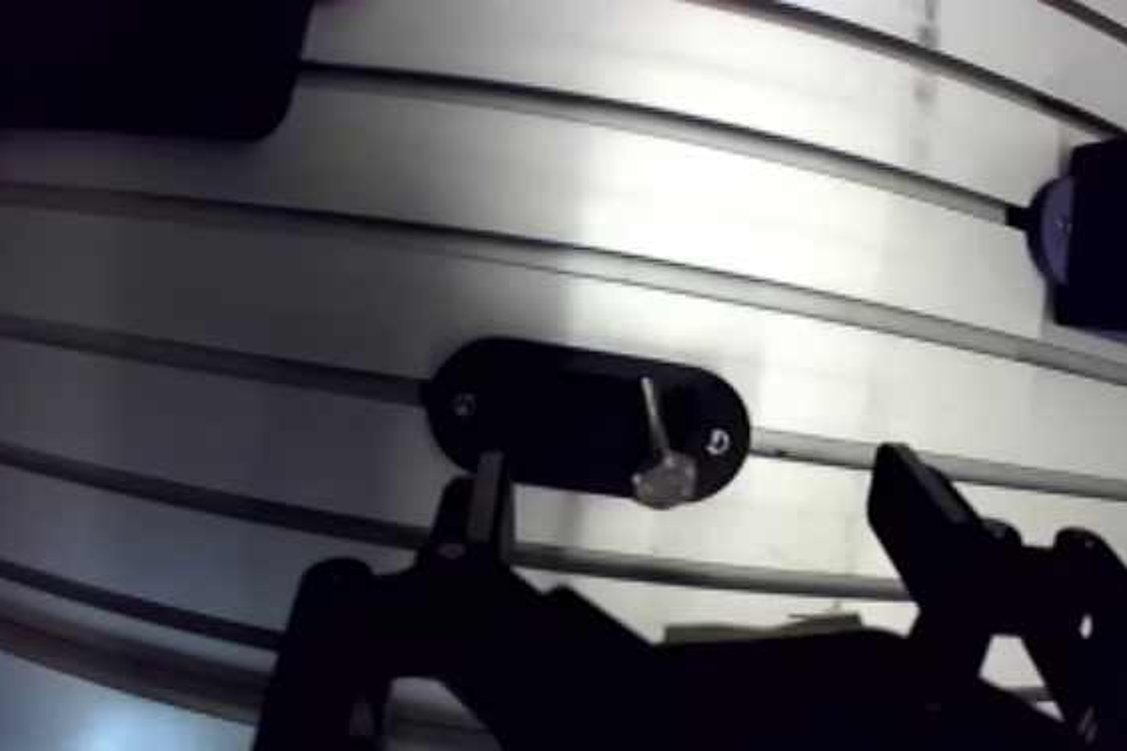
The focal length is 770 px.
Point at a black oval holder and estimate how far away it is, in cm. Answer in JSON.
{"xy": [520, 410], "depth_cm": 23.6}
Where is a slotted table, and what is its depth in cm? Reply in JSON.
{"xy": [276, 260], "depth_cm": 23.8}
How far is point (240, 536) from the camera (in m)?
0.249
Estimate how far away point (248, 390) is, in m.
0.243
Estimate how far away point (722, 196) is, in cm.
24.4
